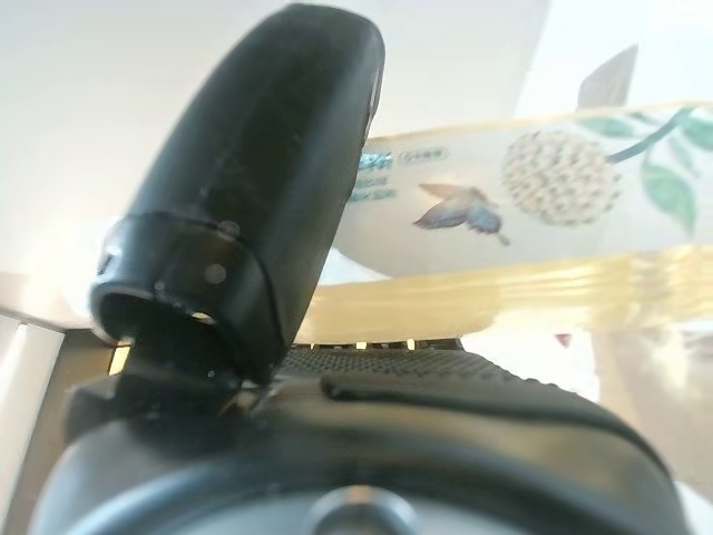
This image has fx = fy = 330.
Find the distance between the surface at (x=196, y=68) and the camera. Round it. 22 centimeters
